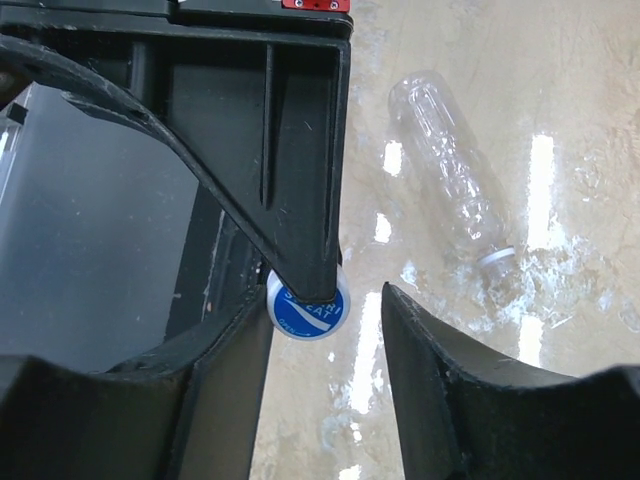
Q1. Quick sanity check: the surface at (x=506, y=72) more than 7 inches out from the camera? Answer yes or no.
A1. yes

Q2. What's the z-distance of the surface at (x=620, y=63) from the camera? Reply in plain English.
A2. Roughly 14.6 inches.

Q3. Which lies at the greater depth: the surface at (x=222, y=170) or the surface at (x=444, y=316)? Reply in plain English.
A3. The farther one is the surface at (x=444, y=316).

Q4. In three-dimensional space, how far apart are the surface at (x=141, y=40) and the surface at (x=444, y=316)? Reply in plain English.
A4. I get 13.3 inches.

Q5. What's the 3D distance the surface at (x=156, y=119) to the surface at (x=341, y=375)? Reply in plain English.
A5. I'd say 13.3 inches.

